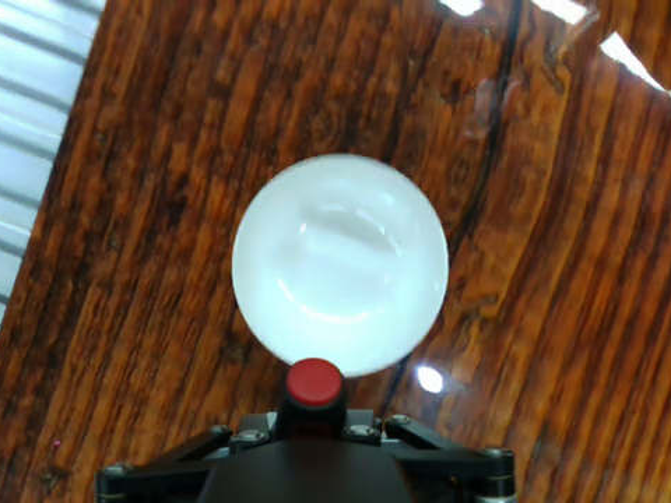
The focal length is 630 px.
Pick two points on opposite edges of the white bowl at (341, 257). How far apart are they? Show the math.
True span ≈ 15.6 cm
Opposite edges: (235, 240), (445, 286)
Span in pixels = sqrt((445 - 235)^2 + (286 - 240)^2) = 215 px
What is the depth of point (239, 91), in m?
0.519
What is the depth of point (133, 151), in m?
0.515
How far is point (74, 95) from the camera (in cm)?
51.3
